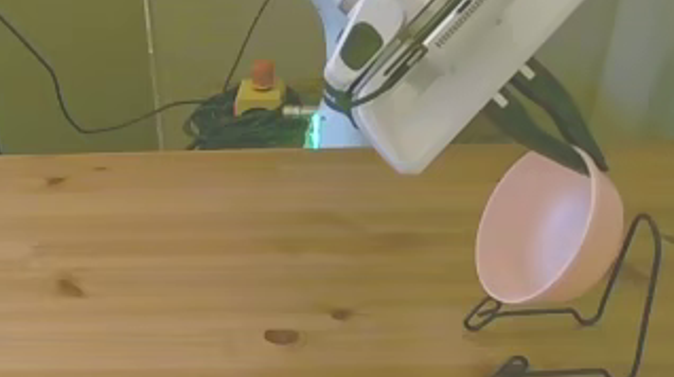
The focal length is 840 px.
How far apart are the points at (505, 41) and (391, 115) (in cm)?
9.5
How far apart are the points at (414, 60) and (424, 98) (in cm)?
2.8
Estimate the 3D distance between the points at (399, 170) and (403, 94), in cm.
5.4
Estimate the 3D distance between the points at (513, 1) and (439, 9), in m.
0.055
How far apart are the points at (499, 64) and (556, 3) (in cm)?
5.7
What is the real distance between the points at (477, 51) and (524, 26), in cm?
3.6
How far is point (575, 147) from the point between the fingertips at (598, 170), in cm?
2.9
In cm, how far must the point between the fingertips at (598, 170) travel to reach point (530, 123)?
6.4
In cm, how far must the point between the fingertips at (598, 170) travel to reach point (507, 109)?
8.3
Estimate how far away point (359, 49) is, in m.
0.582
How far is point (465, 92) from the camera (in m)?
0.595
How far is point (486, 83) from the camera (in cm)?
59.4
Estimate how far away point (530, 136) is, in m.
0.602
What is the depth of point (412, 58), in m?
0.592
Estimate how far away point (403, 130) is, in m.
0.599
